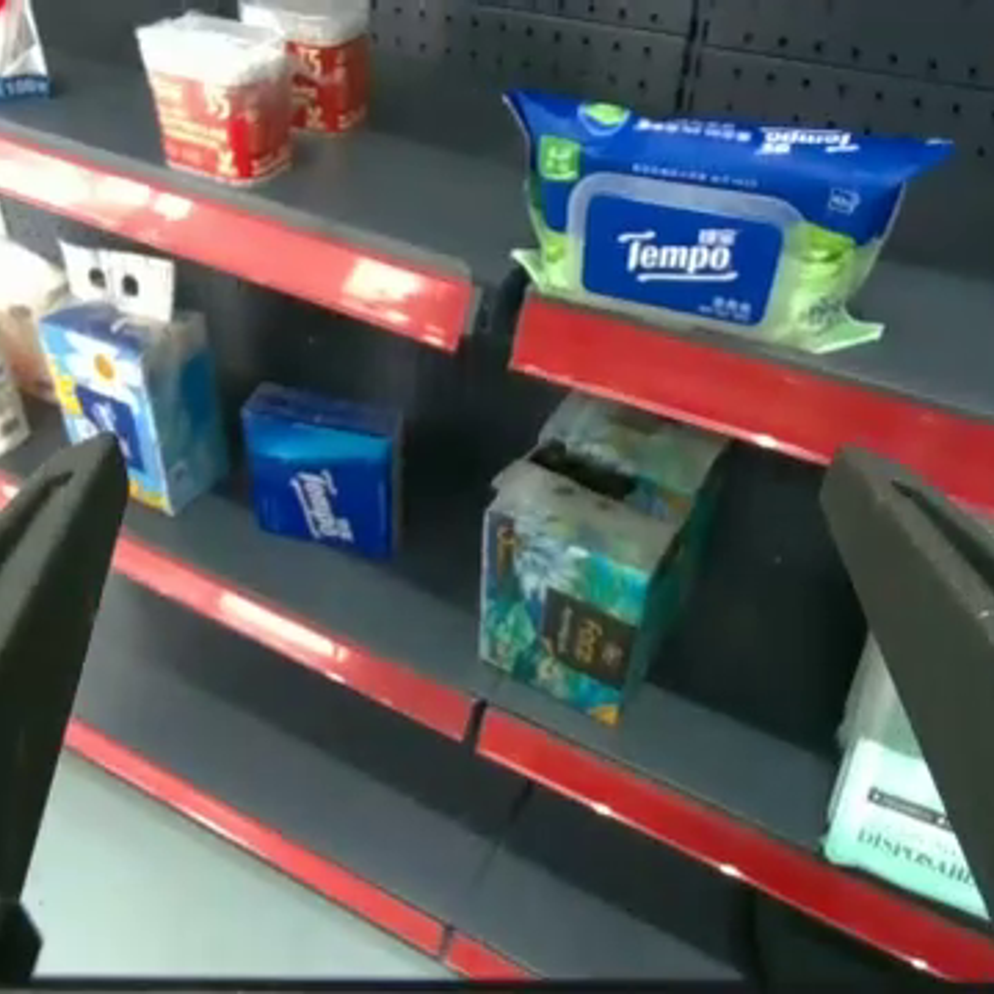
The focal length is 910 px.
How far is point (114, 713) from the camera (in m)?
1.241
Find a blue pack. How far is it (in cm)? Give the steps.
Pixel: (710, 222)
Edges: (705, 325), (730, 122)
Span in pixels = √((730 - 705)² + (325 - 122)²) = 205 px
Physical span ≈ 9.5 cm
Distance from the camera = focal length · physical span / span in pixels = 910 · 9.5 / 205 = 42.2 cm
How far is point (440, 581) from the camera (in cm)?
88.7
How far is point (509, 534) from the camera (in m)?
0.680
